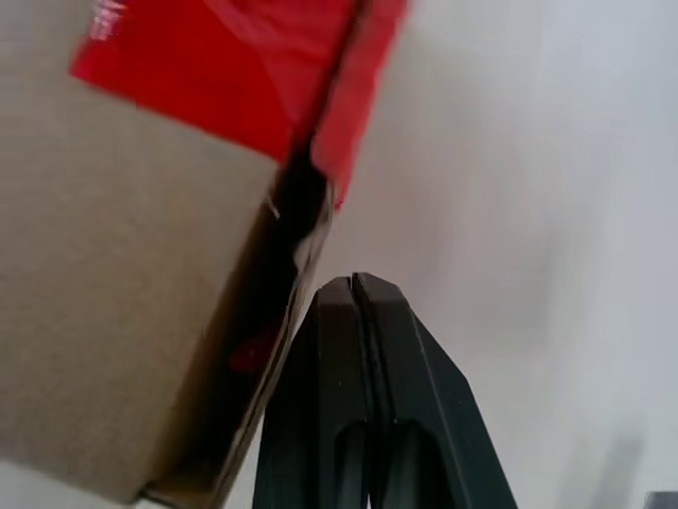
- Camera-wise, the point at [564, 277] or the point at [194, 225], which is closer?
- The point at [194, 225]
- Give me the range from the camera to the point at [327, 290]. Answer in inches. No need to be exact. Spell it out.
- Three inches
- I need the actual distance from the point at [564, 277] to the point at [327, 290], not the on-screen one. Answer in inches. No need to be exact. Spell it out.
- Three inches
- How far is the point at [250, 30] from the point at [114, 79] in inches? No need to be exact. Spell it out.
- One inch
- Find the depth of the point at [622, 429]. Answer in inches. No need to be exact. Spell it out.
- Five inches
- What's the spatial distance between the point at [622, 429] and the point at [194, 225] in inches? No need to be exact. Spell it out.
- Five inches
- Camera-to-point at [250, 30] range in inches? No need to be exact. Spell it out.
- Three inches
